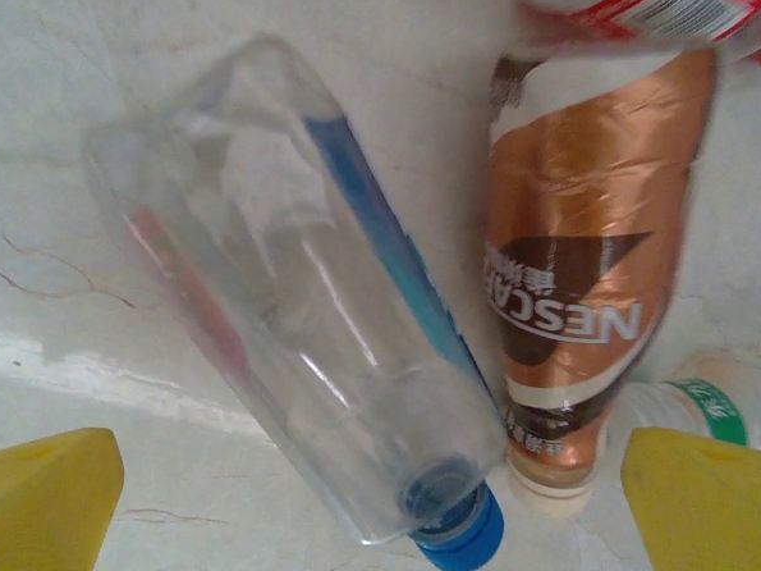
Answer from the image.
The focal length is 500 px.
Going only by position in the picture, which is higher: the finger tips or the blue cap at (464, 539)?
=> the finger tips
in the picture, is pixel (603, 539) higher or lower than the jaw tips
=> lower
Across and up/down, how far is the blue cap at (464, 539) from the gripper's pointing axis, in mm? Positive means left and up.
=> (-29, -69)
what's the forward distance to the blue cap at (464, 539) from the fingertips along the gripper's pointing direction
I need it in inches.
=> 1.2
